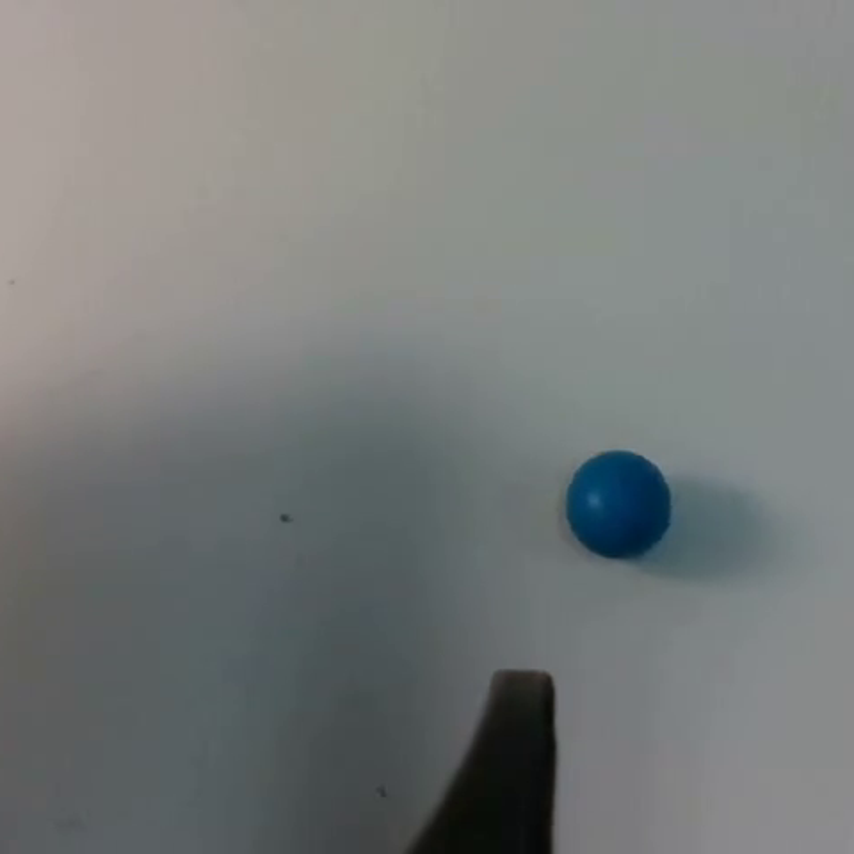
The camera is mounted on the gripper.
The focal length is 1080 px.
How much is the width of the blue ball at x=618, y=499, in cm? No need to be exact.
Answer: 4 centimetres
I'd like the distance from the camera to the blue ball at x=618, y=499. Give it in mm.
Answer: 437 millimetres
